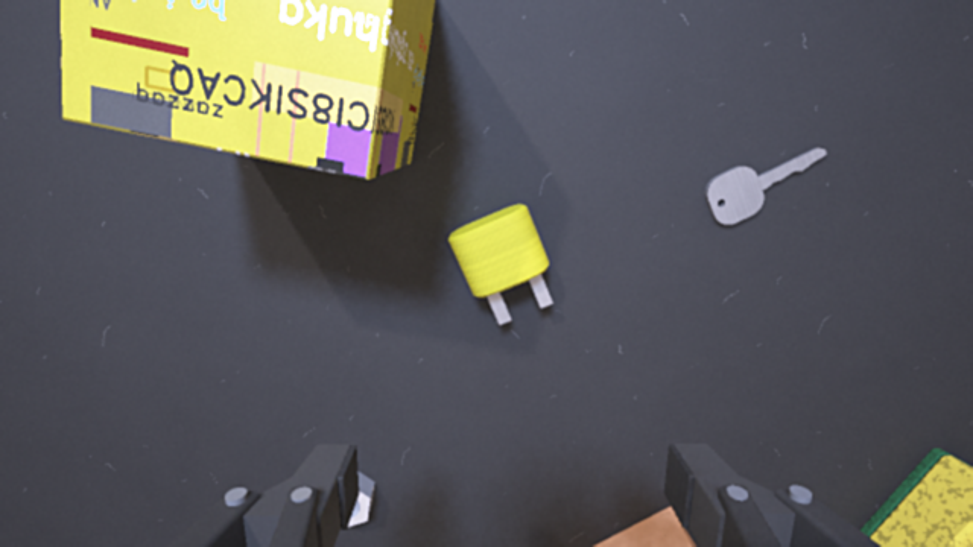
Forward distance along the gripper's axis, fingertips to the box located at (254, 76), in cm?
Around 1.9 cm to go.

fingers to the key located at (750, 187) how far
Answer in cm.
18.4 cm away.

Sideways adjustment for the box located at (254, 76), in cm?
Looks like 7.0 cm to the left.

The gripper tips — how far from the charger located at (502, 257), in cm?
Around 10.5 cm, I'd say.

What lateral correction lines the TCP up with pixel (415, 79), in cm?
It's 3.5 cm to the left.

Give the end-effector-frame move to pixel (771, 245), all three parts. Answer in cm.
I'd say 14.0 cm to the right, 4.3 cm up and 12.1 cm forward.

With 10 cm more along my pointing direction, would I still be short of pixel (447, 445)?
Yep

